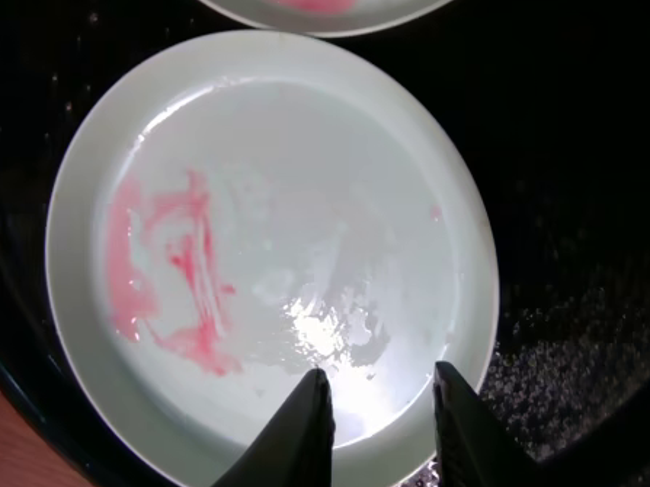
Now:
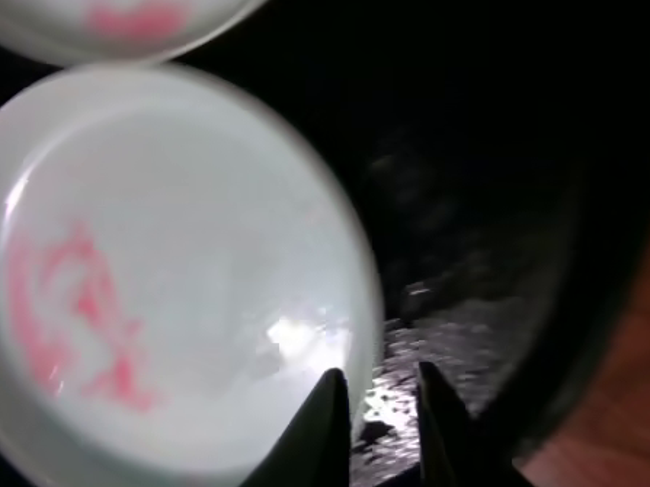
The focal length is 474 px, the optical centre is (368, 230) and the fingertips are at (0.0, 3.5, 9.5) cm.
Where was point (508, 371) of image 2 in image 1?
[604, 417]
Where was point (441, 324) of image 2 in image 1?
[545, 356]
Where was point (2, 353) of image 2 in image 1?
[93, 289]
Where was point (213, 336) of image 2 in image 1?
[305, 317]
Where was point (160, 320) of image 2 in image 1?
[255, 291]
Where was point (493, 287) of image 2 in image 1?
[607, 327]
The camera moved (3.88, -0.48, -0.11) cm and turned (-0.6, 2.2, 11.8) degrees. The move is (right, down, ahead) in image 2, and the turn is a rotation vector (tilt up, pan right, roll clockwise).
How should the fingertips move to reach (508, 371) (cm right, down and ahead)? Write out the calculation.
Same point in image 1: (604, 417)
Lens distortion: small
Without the rotation = (604, 417) rotated by (0.6, -2.2, -11.8) degrees = (613, 359)
Shift in x = 613 - 508 = 105 px
Pixels from centre = 613 - 368 = 245 px
Depth = (focal length × move right - pixels from centre × move ahead) / shift = (474 × 3.88 - 245 × (-0.11)) / 105 = (1839.12 - (-26.95)) / 105 = 1866.07 / 105 = 17.8 cm
Right of the camera = (x - centre x) × depth / focal length = (508 - 368) × 17.8 / 474 = 5.3 cm
Down from the camera = (y - centre y) × depth / focal length = (371 - 230) × 17.8 / 474 = 5.3 cm
Offset = (right, down, depth) - fingertips = (5.3, 5.3, 17.8) - (0.0, 3.5, 9.5) = (5.3, 1.8, 8.3) cm
Between the fingers? no
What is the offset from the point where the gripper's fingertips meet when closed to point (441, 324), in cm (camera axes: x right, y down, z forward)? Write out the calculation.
Same point in image 1: (545, 356)
Lens distortion: small
Without the rotation = (545, 356) rotated by (0.6, -2.2, -11.8) degrees = (545, 313)
Shift in x = 545 - 441 = 104 px
Pixels from centre = 545 - 368 = 177 px
Depth = (focal length × move right - pixels from centre × move ahead) / shift = (474 × 3.88 - 177 × (-0.11)) / 104 = (1839.12 - (-19.47)) / 104 = 1858.59 / 104 = 17.9 cm
Right of the camera = (x - centre x) × depth / focal length = (441 - 368) × 17.9 / 474 = 2.8 cm
Down from the camera = (y - centre y) × depth / focal length = (324 - 230) × 17.9 / 474 = 3.5 cm
Offset = (right, down, depth) - fingertips = (2.8, 3.5, 17.9) - (0.0, 3.5, 9.5) = (2.8, 0.0, 8.4) cm
Between the fingers? no
